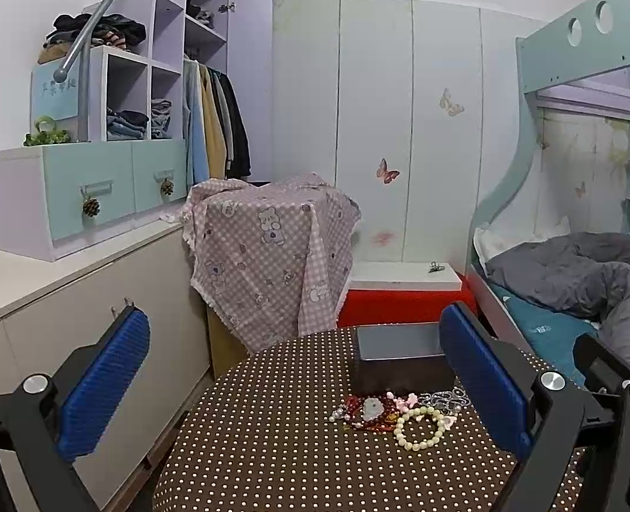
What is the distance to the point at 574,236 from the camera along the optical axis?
58.32 inches

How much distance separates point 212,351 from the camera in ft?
4.73

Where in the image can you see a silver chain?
(448, 399)

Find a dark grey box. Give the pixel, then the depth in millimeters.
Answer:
[401, 362], 450 millimeters

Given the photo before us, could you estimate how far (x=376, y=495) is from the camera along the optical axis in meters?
0.31

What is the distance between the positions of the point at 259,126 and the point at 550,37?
4.977 feet

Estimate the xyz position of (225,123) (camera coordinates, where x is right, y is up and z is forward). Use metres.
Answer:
(-0.408, 0.597, 1.528)

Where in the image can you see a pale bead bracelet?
(420, 427)

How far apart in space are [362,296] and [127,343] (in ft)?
5.26

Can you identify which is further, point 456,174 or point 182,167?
point 456,174

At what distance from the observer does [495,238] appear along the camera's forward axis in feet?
5.69

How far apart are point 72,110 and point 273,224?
0.76m

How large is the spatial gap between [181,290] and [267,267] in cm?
31.6

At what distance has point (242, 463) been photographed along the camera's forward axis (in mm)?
349

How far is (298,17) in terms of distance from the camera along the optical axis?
1614 millimetres

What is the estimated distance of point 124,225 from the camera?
100.4 cm

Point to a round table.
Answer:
[351,506]

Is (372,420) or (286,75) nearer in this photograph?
(372,420)

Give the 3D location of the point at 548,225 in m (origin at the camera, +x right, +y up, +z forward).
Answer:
(1.343, 0.126, 1.764)

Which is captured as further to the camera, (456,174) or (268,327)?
(456,174)

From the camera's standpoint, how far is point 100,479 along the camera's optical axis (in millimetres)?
723
